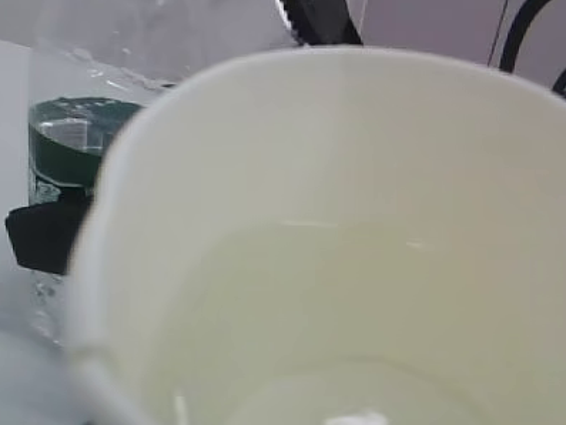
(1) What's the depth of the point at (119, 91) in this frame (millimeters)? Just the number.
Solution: 239
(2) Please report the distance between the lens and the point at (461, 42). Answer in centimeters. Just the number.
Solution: 157.9
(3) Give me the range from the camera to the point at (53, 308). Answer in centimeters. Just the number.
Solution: 30.1
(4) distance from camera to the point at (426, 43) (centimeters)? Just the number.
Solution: 161.5
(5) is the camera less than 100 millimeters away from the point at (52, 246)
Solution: nope
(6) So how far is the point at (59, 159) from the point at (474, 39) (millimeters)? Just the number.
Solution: 1472
